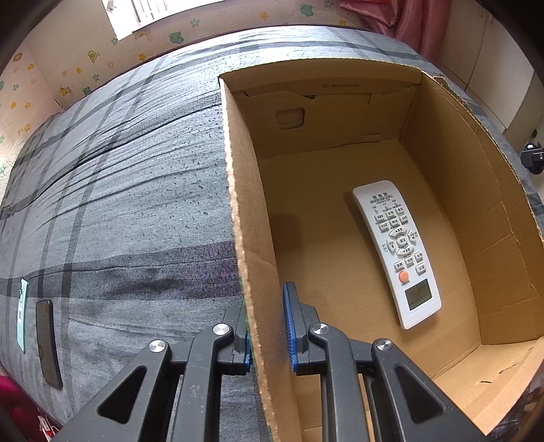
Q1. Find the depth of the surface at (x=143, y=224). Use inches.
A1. 8.7

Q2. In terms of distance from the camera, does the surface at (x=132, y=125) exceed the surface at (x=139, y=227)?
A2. yes

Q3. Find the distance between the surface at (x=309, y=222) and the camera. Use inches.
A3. 7.7

